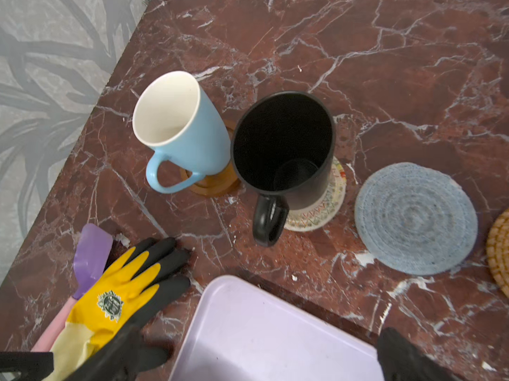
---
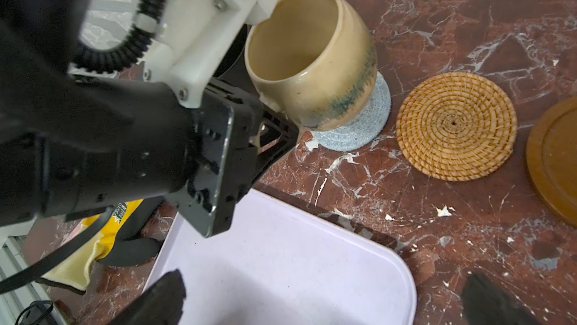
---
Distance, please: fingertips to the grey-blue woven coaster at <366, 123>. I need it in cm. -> Looks like 23.2 cm.
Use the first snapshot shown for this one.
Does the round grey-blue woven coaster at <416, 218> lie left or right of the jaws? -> Going by the photo, right.
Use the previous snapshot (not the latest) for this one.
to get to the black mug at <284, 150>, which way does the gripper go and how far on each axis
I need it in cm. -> 3.7 cm right, 1.4 cm up and 20.6 cm forward, gripper frame.
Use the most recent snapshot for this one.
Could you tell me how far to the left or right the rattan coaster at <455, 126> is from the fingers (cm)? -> I'd say 13.6 cm right.
